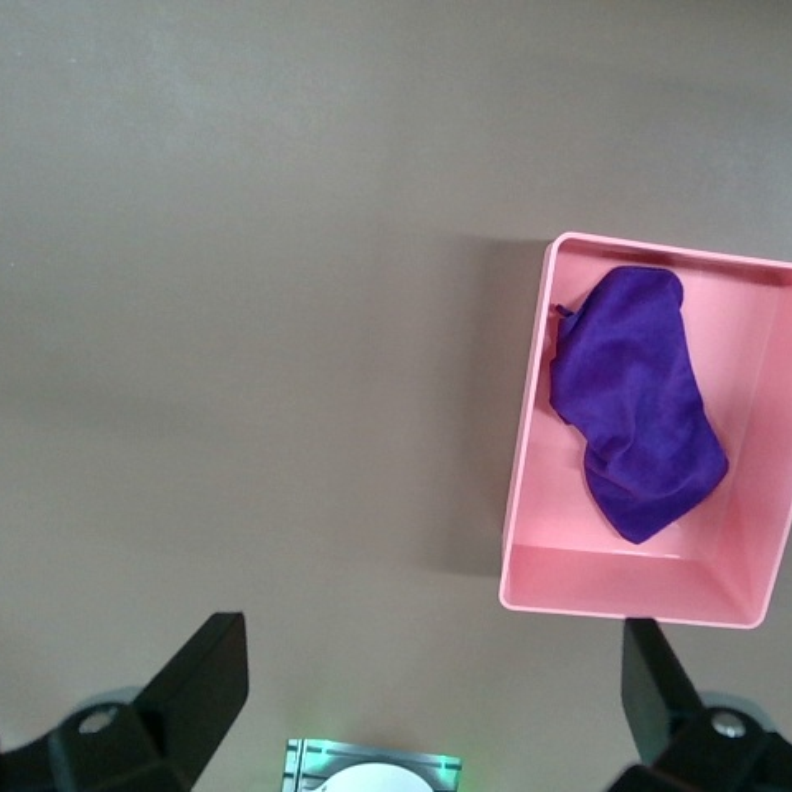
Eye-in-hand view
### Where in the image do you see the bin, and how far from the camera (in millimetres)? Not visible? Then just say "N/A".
(522, 446), 535 mm

